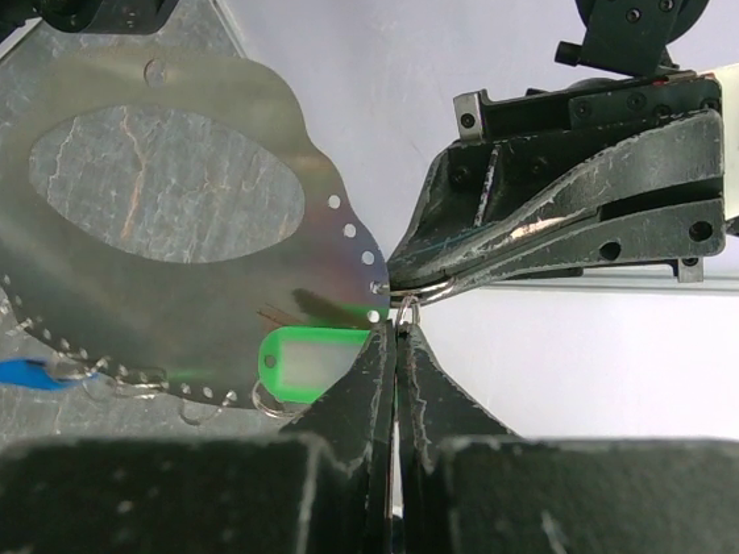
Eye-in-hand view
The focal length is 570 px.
Comparing how far point column 559, row 183 and point column 654, row 288 are from the camera, the nearer is point column 559, row 183.
Seen from the camera, point column 308, row 325 lies at a depth of 0.17 m.
From the lens, point column 92, row 212 is about 0.51 m away.
In the comparison between point column 482, row 329 and point column 42, row 13, the closer to the camera is point column 42, row 13.
The z-distance from the camera to point column 456, row 355 is 1.00 m.
